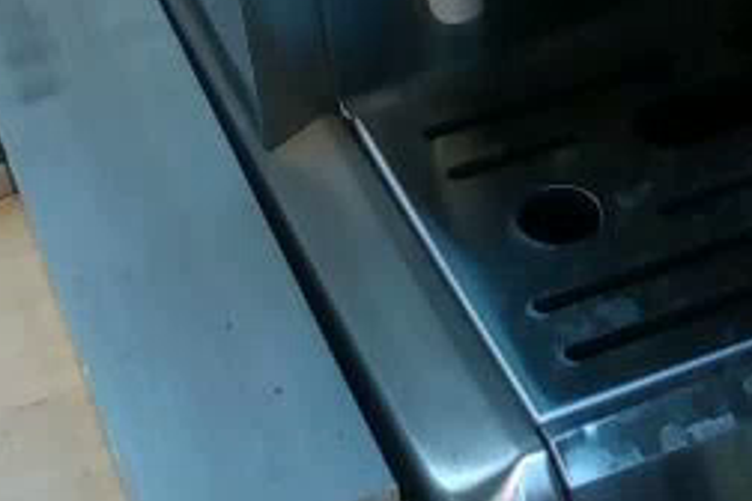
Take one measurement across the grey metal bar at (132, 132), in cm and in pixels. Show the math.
Actual size ≈ 5.0 cm
Edge pixels: (12, 177), (209, 105)
Apparent size = √((209 − 12)² + (177 − 105)²) = 210 px
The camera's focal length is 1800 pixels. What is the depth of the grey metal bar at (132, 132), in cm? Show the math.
Depth = focal length × actual size / apparent size = 1800 × 5.0 / 210 = 42.9 cm
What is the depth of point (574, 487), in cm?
35.5
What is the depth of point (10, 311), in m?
0.47
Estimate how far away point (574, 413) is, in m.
0.36
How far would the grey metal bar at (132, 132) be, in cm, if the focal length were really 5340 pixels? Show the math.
Depth = focal length × actual size / apparent size = 5340 × 5.0 / 210 = 127.1 cm
